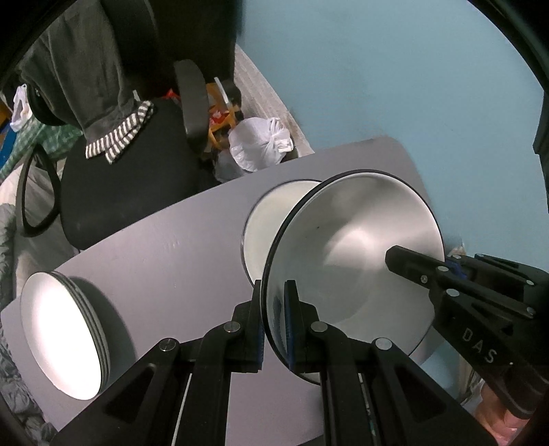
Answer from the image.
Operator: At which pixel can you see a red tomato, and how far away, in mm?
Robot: I can't answer that: there isn't a red tomato in the photo.
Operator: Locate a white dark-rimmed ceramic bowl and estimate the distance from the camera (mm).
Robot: (356,263), 128 mm
